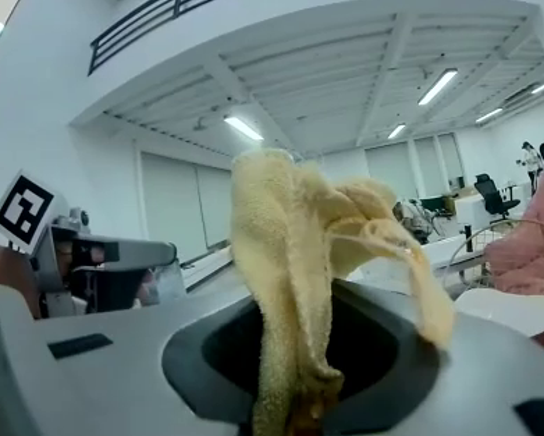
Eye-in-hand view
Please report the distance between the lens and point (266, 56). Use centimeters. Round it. 184cm
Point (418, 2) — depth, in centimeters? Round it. 79cm
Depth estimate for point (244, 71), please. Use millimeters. 2063mm
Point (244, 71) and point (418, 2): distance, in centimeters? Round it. 193cm
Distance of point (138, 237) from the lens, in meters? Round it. 3.04m
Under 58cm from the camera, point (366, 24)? nope
